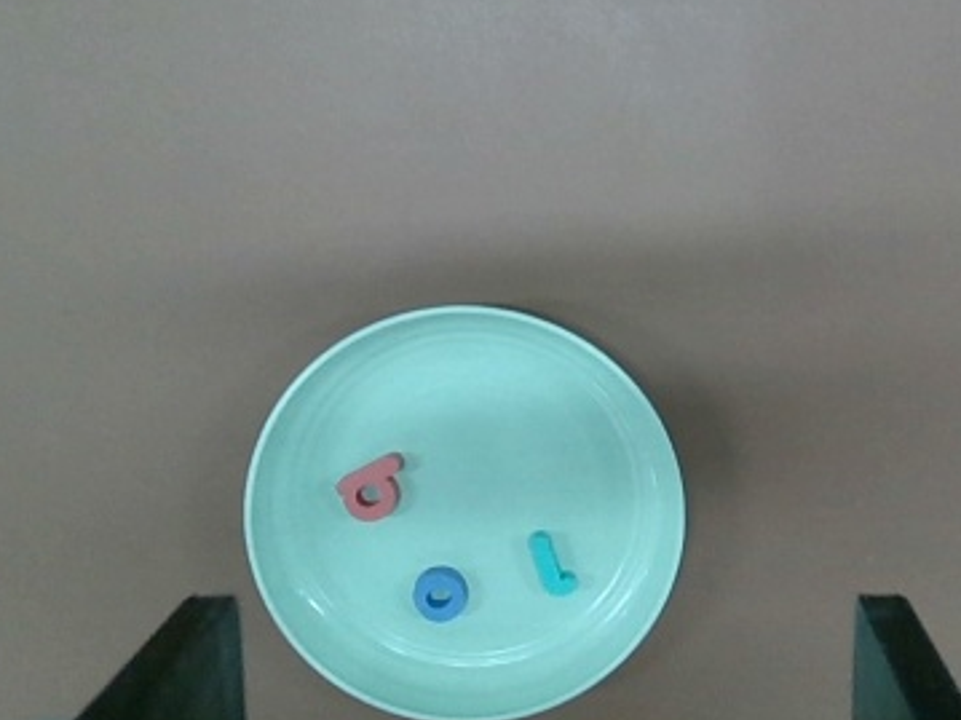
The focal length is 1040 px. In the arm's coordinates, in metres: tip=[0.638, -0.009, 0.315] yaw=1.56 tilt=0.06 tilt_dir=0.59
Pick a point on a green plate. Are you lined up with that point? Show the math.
Green plate: at (520, 434)
Going straight down, the gripper lands at: (570, 264)
Offset right in the picture: about -0.026 m
Offset up in the picture: about -0.079 m
Picture right, in the arm's axes = (cos(yaw), sin(yaw)) = (cos(1.56), sin(1.56)) = (0.011, 1.000)
Picture up, in the arm's axes = (-sin(yaw), cos(yaw)) = (-1.000, 0.011)
Move = offset right * picture right + offset up * picture up = -0.026 * (0.011, 1.000) + (-0.079) * (-1.000, 0.011) = (0.079, -0.027) m
Goal = tip + move = (0.638, -0.009) + (0.079, -0.027) = (0.717, -0.036) m
Distance to move = sqrt(0.079^2 + (-0.027)^2) = 0.083 m
Lined up (within 0.02 m)? 0.083 >= 0.02, so no
